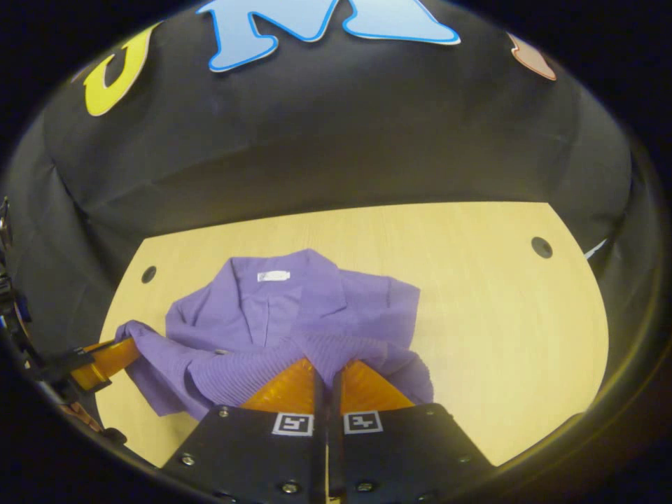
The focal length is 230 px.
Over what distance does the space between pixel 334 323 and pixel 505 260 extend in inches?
12.79

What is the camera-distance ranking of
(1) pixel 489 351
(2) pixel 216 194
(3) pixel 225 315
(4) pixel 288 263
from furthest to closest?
(2) pixel 216 194 → (4) pixel 288 263 → (3) pixel 225 315 → (1) pixel 489 351

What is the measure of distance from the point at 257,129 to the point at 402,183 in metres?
0.287

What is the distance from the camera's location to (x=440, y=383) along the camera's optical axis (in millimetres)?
210

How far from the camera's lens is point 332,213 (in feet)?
1.542

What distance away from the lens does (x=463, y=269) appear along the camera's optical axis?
326 millimetres

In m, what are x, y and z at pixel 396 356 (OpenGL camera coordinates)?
(0.044, -0.085, -0.141)

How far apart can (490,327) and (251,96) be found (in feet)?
1.717

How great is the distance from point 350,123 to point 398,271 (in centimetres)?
27.8

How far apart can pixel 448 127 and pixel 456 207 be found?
20.7cm

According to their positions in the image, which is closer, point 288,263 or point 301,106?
point 301,106

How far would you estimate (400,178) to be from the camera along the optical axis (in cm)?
39.5

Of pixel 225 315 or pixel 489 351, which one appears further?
pixel 225 315

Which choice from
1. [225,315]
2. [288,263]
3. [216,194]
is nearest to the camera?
[225,315]

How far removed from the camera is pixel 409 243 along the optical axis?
1.258 feet

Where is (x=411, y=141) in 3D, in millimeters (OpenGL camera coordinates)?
(130, 212, -320)

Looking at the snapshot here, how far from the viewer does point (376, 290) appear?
1.029 ft

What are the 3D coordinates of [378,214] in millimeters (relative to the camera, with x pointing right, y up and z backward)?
(87, 87, -447)

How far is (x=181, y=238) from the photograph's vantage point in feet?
1.657

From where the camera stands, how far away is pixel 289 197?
44.1 cm

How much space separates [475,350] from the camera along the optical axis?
22.9 cm

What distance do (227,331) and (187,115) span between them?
424 millimetres

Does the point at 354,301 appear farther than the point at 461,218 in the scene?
No
